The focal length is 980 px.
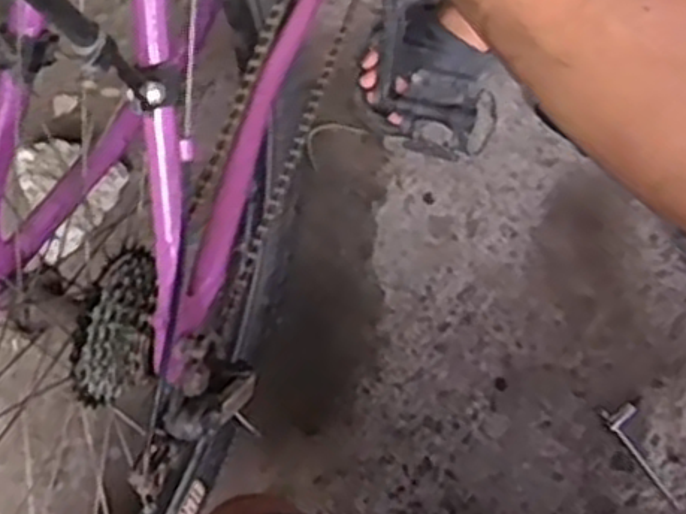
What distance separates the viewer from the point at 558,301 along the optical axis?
101.9cm

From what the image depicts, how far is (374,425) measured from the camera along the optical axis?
958 mm

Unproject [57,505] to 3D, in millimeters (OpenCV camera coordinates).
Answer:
(-270, 235, 923)

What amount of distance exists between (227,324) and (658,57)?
59.0 centimetres

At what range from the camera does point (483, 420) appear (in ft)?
3.151

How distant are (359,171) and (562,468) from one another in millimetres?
384

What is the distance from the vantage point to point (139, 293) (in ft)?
2.033

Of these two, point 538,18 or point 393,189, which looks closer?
point 538,18

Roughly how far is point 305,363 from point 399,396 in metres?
0.101

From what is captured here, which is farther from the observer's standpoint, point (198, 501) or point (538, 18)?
point (198, 501)

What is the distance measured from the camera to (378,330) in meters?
1.003

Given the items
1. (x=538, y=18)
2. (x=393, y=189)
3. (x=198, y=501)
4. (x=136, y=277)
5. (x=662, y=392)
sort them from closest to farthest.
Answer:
(x=538, y=18), (x=136, y=277), (x=198, y=501), (x=662, y=392), (x=393, y=189)

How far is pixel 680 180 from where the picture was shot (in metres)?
0.419

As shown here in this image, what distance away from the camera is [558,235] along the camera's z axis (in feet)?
3.445

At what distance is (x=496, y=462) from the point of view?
0.941m

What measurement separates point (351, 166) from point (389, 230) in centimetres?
8.8

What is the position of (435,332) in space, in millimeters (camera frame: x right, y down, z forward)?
(95, 78, 1001)

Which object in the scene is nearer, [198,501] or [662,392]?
[198,501]

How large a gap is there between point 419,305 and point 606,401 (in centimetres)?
21.0

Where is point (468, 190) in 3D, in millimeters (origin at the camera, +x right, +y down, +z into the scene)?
(139, -73, 1077)

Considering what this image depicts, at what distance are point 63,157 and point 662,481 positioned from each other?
2.265 ft

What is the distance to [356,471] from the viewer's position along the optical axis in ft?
3.078

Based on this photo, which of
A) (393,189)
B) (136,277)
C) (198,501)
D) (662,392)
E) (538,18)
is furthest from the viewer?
(393,189)
